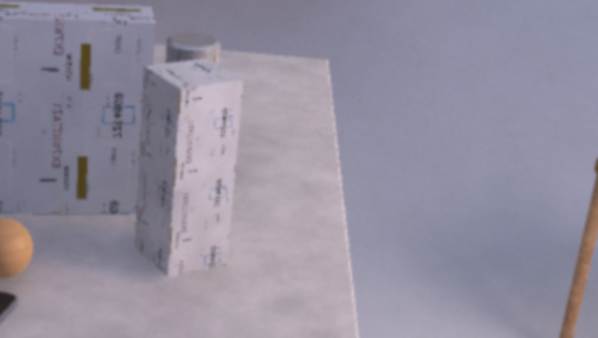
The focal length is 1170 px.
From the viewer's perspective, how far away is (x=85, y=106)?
1.20m

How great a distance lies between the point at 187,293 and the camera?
1.12m

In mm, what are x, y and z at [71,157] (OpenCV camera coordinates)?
(-238, -12, 1219)

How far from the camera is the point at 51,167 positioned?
3.999 ft

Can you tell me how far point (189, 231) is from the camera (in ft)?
3.72

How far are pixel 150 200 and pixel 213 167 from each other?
75mm

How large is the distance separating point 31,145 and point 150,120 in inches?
6.36

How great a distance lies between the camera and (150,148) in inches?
44.41

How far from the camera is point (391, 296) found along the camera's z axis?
8.854 feet

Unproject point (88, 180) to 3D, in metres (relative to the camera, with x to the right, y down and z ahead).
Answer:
(-0.223, 0.012, 1.234)

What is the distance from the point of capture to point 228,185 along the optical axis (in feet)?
3.74

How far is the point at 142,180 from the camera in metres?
1.15

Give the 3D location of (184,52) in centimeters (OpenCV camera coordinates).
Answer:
(-13.9, -14.1, 142.4)

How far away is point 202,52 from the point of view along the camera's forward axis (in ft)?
4.68
